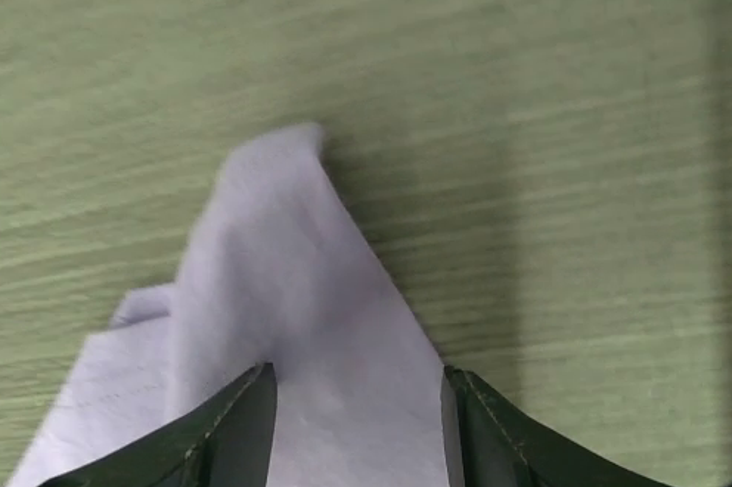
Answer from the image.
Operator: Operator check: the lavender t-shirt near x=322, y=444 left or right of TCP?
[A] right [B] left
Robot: [B]
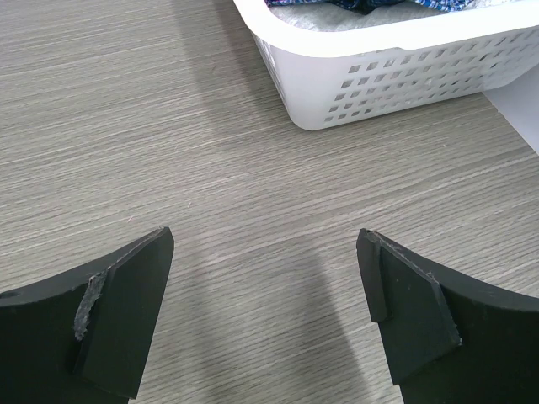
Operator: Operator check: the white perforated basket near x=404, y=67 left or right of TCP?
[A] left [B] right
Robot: [B]
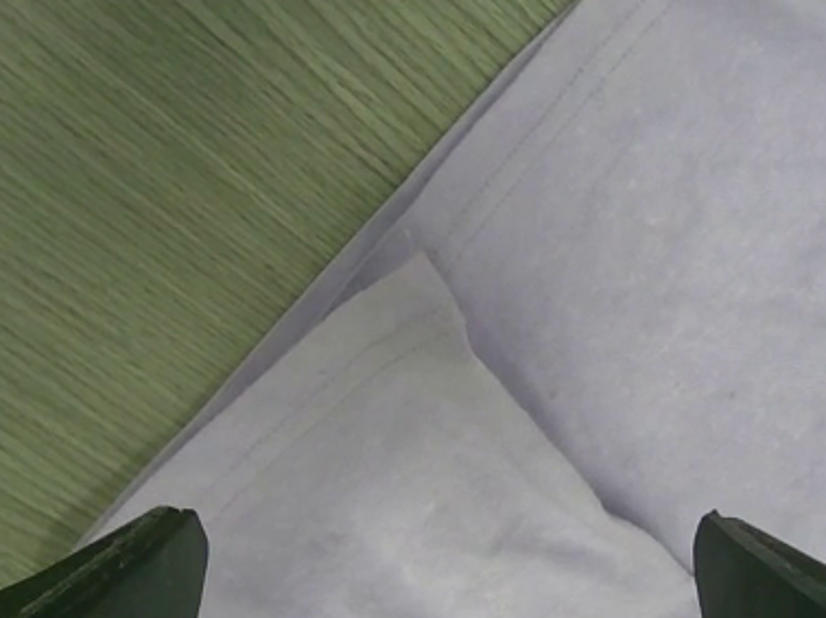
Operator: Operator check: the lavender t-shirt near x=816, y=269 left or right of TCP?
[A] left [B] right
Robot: [B]
